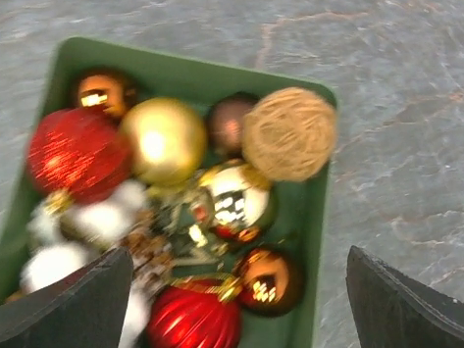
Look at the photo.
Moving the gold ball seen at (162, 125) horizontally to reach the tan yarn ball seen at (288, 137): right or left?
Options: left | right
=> right
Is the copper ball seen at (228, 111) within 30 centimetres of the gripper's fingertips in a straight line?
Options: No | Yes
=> Yes
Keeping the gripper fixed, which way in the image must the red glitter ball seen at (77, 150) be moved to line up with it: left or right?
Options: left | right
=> right
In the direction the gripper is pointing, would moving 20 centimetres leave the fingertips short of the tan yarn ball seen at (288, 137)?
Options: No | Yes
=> No
